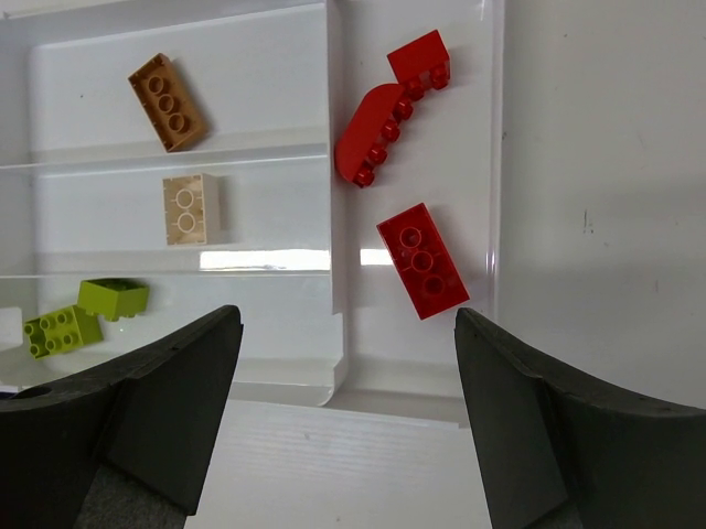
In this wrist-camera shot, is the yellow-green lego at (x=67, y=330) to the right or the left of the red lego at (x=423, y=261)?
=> Left
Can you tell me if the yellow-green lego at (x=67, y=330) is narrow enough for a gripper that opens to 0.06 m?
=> Yes
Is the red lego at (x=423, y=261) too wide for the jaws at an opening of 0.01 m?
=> Yes
